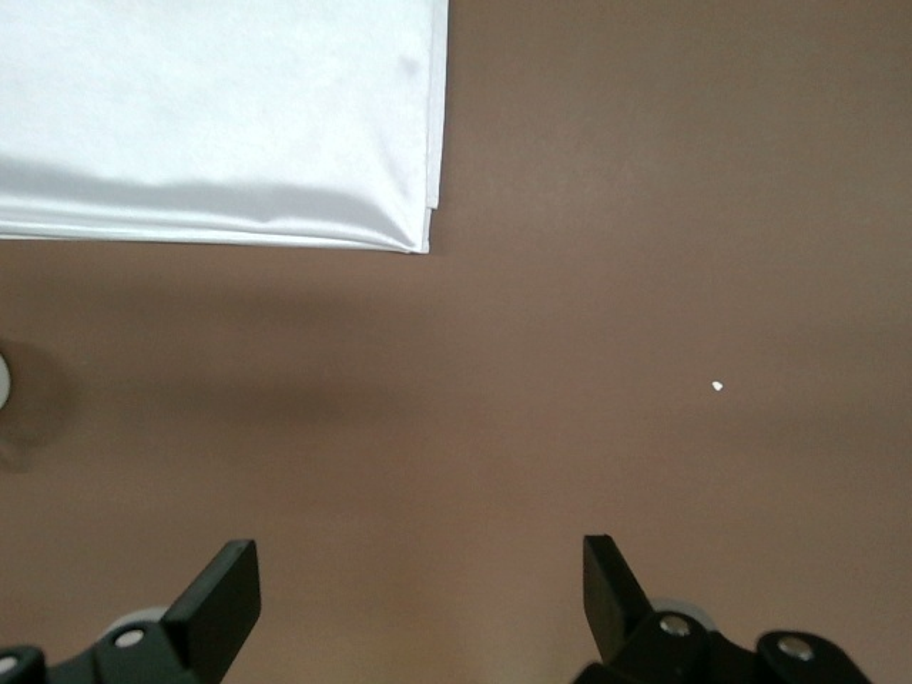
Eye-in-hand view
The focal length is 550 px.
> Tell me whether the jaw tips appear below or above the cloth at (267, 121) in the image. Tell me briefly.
In the image, the jaw tips are below the cloth at (267, 121).
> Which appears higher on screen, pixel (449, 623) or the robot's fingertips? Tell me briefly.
In the picture, the robot's fingertips appear higher than pixel (449, 623).
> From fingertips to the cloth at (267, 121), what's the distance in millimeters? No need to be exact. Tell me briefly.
About 399 millimeters.
